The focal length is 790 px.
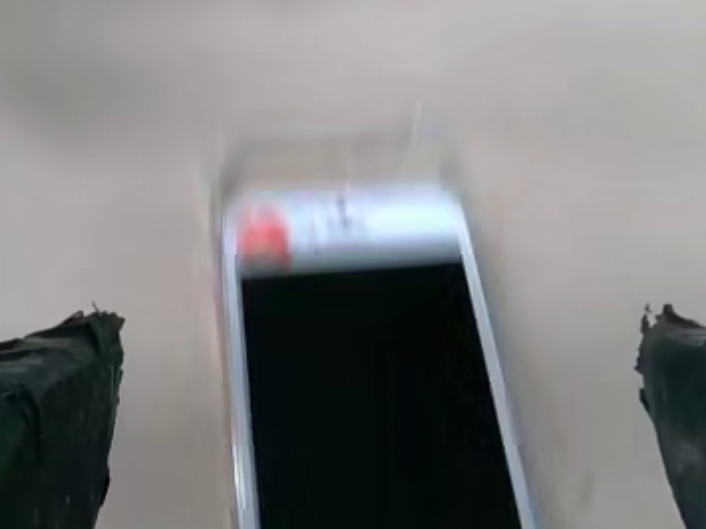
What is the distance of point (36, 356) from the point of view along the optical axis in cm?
7.9

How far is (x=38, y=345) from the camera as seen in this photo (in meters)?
0.083

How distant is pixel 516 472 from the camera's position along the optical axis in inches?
6.20

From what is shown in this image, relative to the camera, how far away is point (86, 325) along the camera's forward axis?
0.093 m

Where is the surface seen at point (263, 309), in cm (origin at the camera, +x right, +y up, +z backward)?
(-1.9, -1.0, -16.9)

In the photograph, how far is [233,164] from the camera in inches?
7.12

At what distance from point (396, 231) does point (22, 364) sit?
0.115 m

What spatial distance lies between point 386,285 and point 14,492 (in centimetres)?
11.7

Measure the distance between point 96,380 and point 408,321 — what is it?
0.306 feet

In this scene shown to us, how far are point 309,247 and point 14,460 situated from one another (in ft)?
0.380

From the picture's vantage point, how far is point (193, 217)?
17.4 centimetres

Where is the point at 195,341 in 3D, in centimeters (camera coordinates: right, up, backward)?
(-3.3, -1.6, -16.3)

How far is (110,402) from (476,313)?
0.318 ft

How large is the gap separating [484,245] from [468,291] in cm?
1.2

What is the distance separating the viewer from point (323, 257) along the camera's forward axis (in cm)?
17.6

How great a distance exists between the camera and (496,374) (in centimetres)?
16.7

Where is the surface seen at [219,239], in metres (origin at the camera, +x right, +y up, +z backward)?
(-0.030, 0.005, -0.174)

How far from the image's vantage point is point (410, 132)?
0.620 feet
